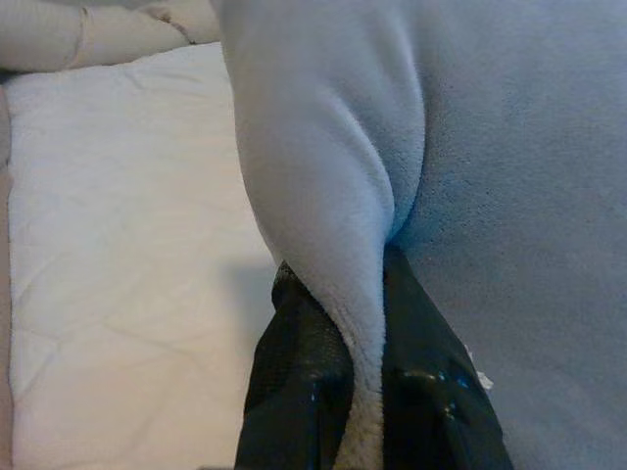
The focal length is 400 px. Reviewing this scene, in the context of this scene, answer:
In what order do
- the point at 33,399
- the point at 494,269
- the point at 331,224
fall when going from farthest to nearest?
the point at 33,399 > the point at 494,269 > the point at 331,224

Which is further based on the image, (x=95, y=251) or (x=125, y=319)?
(x=95, y=251)

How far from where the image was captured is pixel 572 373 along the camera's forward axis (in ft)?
0.270

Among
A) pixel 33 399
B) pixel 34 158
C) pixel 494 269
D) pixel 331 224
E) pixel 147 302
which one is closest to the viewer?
pixel 331 224

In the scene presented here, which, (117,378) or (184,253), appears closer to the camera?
(117,378)

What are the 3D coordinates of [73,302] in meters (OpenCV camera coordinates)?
(-0.246, 0.069, 0.399)

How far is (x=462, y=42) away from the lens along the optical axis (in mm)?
95

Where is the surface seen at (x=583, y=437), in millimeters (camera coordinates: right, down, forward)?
(52, 40, 79)

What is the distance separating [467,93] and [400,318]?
0.061 m

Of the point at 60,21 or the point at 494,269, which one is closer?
the point at 494,269

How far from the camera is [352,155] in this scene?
8.3cm

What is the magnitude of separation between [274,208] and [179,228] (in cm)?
43.2

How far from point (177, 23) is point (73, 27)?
0.245 meters

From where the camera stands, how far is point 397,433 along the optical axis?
0.059m

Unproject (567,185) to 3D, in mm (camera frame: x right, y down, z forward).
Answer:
(59, -11, 95)

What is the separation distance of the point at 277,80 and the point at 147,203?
0.486m

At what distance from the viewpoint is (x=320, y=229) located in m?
0.072

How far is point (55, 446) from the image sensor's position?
0.295 m

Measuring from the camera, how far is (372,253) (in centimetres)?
7.0

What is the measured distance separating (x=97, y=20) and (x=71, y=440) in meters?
0.999

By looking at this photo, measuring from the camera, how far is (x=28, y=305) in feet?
1.308

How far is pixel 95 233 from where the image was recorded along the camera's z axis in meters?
0.482

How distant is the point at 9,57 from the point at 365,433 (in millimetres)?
1127
